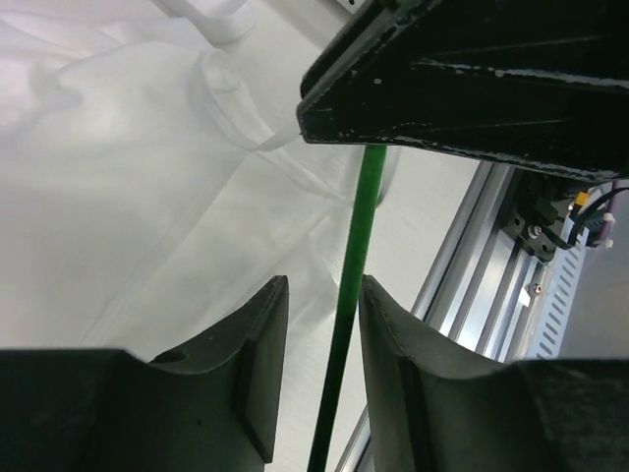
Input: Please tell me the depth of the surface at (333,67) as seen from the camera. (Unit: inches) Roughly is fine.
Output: 4 in or so.
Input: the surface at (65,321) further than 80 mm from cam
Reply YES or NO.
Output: YES.
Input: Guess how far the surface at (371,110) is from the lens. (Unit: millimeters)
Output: Depth: 98 mm.
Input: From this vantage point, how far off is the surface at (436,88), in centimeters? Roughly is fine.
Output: It's about 9 cm away.
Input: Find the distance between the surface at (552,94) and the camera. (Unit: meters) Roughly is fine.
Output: Maybe 0.09 m.
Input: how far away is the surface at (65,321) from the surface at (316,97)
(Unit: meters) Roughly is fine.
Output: Roughly 0.18 m.
